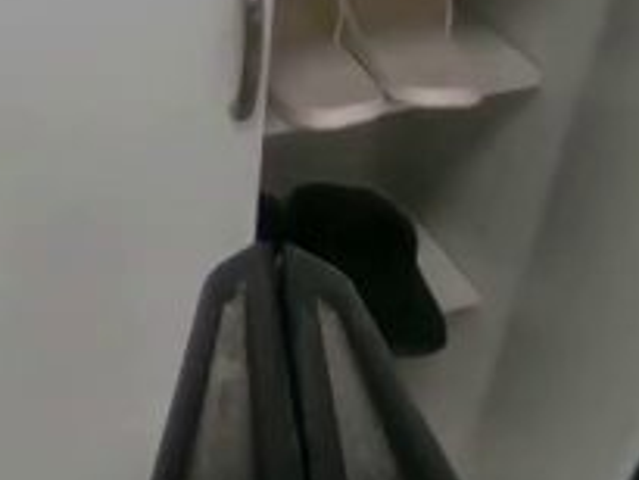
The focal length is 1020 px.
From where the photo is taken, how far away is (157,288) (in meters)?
0.557

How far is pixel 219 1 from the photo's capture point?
0.469 m

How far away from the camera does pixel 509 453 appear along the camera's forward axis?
87.2 centimetres

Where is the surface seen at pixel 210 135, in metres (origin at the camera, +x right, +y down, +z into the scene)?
(-0.056, -0.051, 0.512)

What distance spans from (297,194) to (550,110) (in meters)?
0.246

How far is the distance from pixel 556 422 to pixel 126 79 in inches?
18.89

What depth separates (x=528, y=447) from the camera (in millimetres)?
845

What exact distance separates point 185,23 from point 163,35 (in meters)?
0.011

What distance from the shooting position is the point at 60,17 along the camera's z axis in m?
0.432

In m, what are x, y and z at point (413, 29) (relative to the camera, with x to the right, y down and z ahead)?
(0.057, -0.135, 0.690)

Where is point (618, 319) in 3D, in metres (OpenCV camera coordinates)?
(0.196, 0.054, 0.708)

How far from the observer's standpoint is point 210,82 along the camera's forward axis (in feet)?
1.614

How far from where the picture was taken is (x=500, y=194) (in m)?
0.777

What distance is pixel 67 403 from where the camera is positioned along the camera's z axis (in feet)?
1.890

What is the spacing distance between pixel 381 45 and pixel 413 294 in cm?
21.2

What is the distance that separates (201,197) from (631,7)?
0.906 ft

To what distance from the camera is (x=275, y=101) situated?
613 mm
